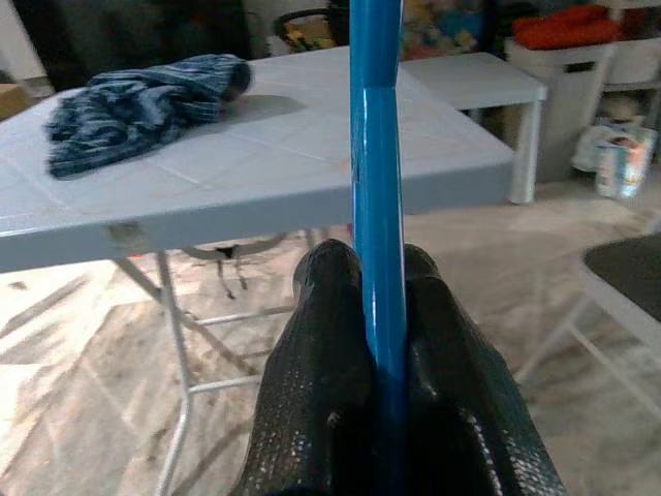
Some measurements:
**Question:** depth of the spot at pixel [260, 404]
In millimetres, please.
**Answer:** 58

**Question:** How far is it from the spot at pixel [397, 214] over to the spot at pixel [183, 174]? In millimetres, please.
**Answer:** 413

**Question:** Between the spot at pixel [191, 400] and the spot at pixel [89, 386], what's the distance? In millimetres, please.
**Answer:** 420

